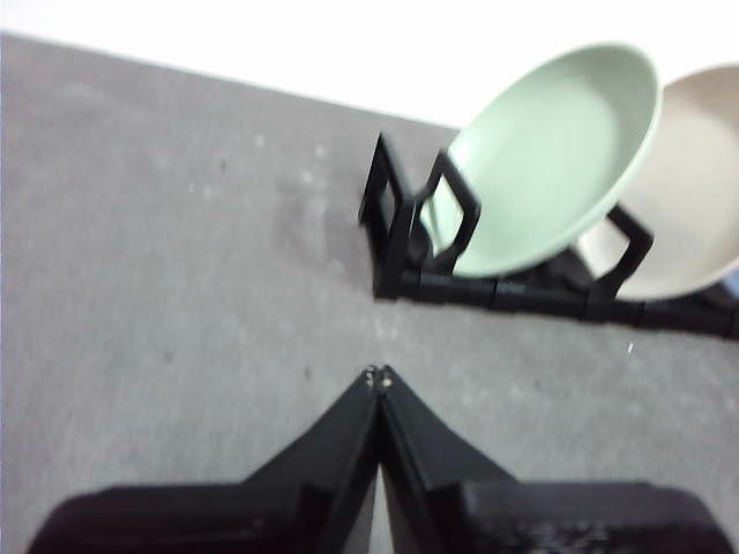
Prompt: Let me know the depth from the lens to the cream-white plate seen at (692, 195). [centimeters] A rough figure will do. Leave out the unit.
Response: 41

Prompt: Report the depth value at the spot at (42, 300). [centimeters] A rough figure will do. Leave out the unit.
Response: 29

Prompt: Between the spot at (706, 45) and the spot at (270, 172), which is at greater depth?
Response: spot at (706, 45)

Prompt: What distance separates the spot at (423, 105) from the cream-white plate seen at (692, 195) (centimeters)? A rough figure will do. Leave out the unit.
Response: 41

